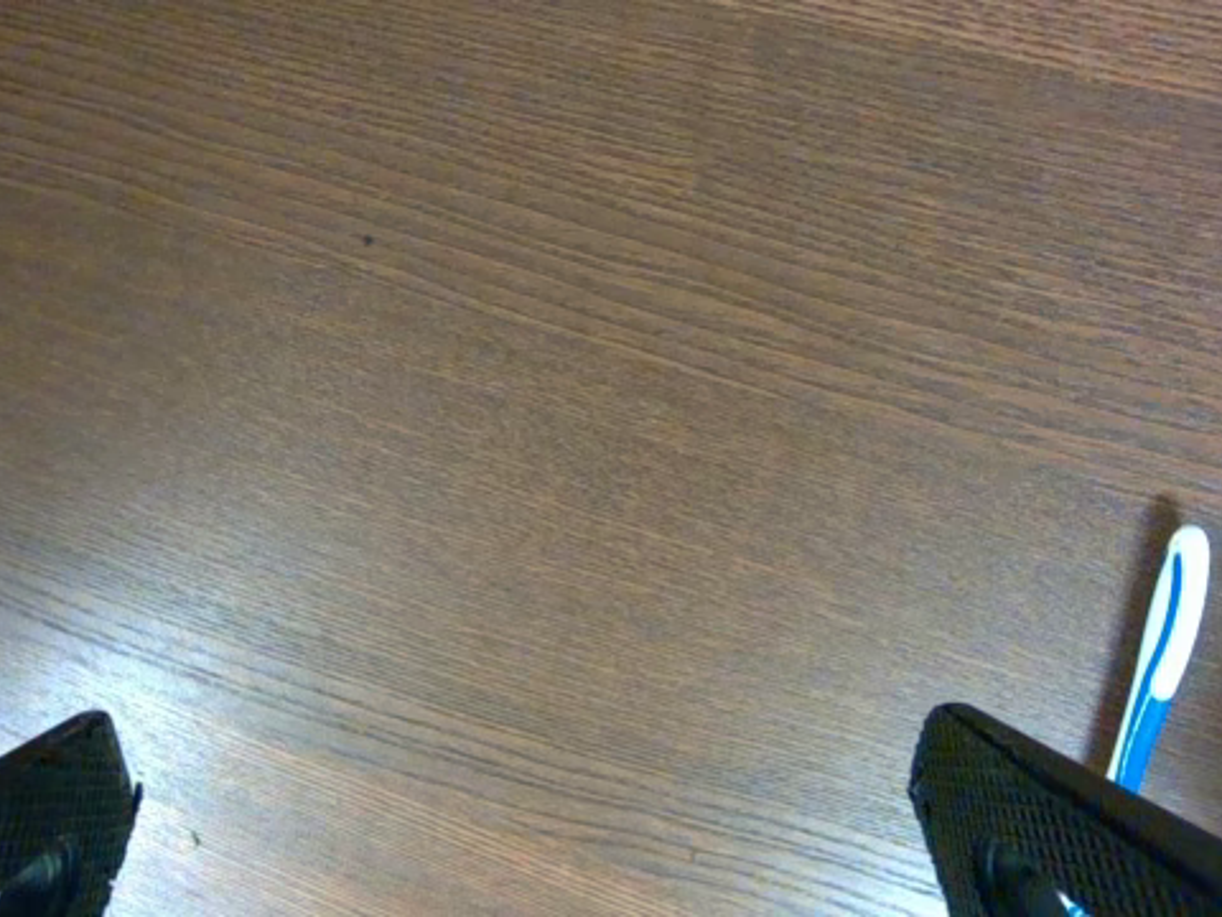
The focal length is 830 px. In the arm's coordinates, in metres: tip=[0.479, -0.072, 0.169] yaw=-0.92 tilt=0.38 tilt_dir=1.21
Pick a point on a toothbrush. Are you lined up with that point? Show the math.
Toothbrush: at (1182, 582)
Spot straight below the gripper: (642, 494)
Error right in the image ≈ 0.153 m
Error up in the image ≈ -0.017 m
Image right, in the arm's axes = (cos(yaw), sin(yaw)) = (cos(-0.92), sin(-0.92)) = (0.606, -0.796)
Image up, in the arm's axes = (-sin(yaw), cos(yaw)) = (0.796, 0.606)
Move = error right × image right + error up × image up = 0.153 × (0.606, -0.796) + (-0.017) × (0.796, 0.606) = (0.079, -0.132) m
New position = tip + move = (0.479, -0.072) + (0.079, -0.132) = (0.558, -0.204) m
Distance to move = √(0.079² + (-0.132)²) = 0.154 m
Lined up (within 0.02 m)? 0.154 ≥ 0.02, so no
